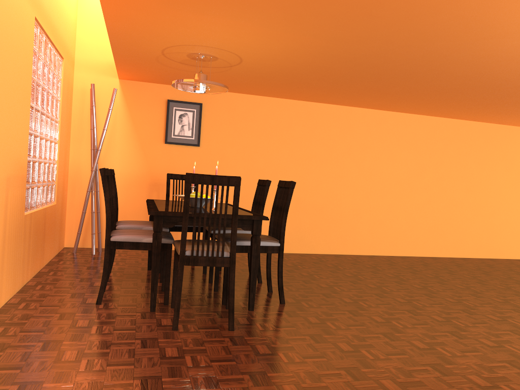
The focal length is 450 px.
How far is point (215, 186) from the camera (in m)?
2.889
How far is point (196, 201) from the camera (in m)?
3.110
